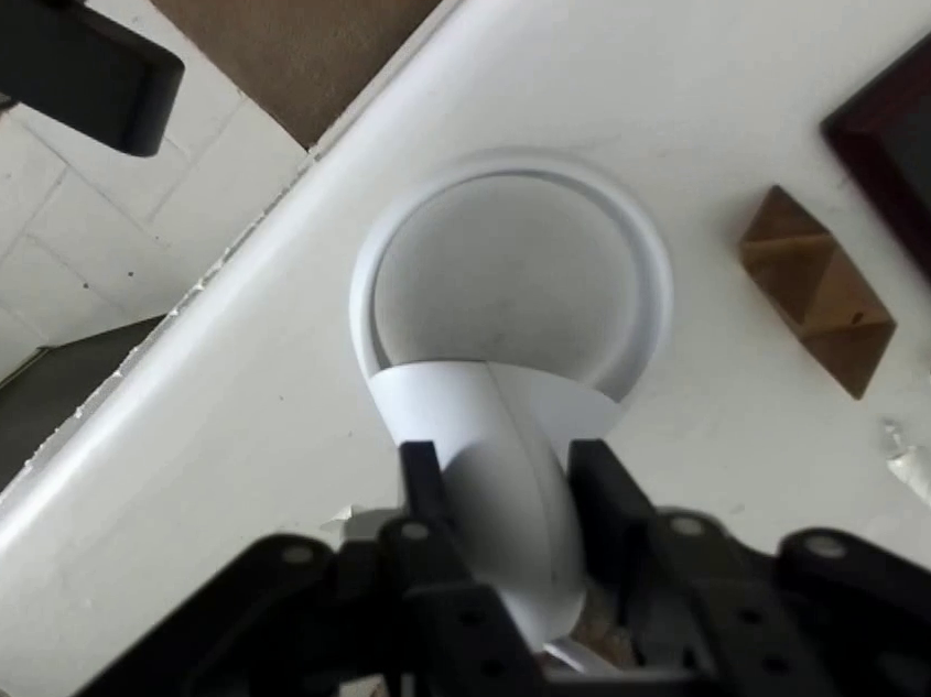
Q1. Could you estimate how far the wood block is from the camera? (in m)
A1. From where the picture was taken, the wood block is about 0.230 metres away.

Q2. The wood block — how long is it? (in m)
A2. At its longest, the wood block measures roughly 0.060 metres.

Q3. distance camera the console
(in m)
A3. The console sits 0.187 metres from the camera.

